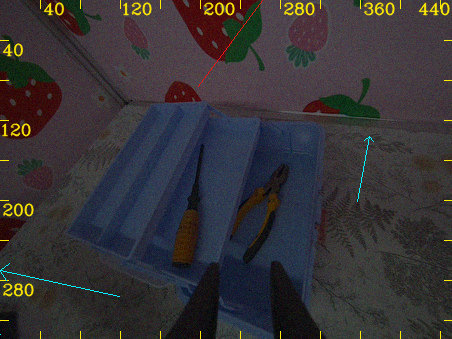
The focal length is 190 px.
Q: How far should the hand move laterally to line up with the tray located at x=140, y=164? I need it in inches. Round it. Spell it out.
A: left: six inches
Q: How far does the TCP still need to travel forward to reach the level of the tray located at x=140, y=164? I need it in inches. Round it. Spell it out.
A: eight inches
